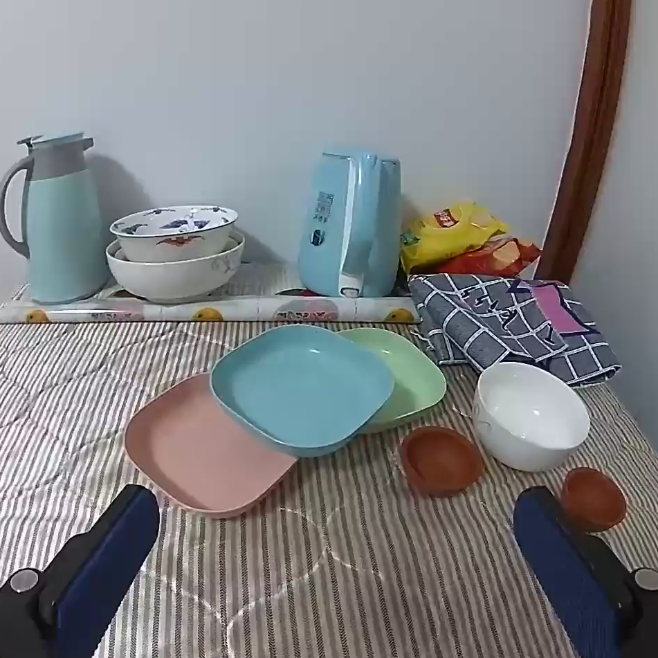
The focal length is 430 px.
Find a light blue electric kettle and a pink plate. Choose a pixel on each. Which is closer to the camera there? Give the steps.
Light blue electric kettle: at (353, 222), depth ≈ 46.4 cm
Pink plate: at (192, 450), depth ≈ 34.7 cm
Depths: 34.7 < 46.4
Closer: pink plate
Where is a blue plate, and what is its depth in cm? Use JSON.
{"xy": [296, 384], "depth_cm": 38.2}
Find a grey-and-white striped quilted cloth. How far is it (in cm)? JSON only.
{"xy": [350, 631], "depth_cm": 24.5}
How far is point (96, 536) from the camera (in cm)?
7.8
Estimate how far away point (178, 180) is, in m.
0.576
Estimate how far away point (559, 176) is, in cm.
66.6
